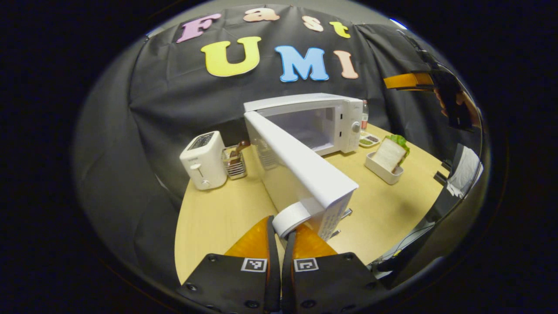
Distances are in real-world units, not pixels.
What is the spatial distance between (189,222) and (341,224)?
43.7cm

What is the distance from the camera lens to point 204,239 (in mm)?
277

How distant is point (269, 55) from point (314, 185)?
34.23 inches

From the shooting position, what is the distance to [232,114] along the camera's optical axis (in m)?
0.689

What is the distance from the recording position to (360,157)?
55.1 centimetres

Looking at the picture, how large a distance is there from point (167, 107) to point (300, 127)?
71.8 centimetres

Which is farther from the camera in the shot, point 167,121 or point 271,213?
point 167,121

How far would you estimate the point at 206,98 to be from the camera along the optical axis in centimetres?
59.2

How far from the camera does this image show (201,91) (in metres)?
0.562

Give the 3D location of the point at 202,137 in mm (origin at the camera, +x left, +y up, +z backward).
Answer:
(330, 108, -527)

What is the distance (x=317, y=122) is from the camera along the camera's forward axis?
0.611 meters

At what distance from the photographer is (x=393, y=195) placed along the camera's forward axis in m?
0.331

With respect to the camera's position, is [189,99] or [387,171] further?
[189,99]

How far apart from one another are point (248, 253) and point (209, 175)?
42.1cm

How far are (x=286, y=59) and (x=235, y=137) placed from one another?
2.063ft

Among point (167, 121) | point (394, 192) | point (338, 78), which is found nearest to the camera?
point (394, 192)

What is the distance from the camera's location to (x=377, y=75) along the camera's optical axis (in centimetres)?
76.3

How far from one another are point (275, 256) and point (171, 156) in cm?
86.3

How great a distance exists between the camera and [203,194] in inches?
17.60

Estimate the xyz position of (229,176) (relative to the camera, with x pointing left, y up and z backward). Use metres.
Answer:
(0.195, -0.074, -0.518)

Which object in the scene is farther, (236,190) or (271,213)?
(236,190)

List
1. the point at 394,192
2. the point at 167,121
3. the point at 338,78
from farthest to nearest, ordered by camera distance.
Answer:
the point at 338,78
the point at 167,121
the point at 394,192

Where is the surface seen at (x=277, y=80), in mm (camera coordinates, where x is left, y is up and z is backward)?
(7, 526, -699)
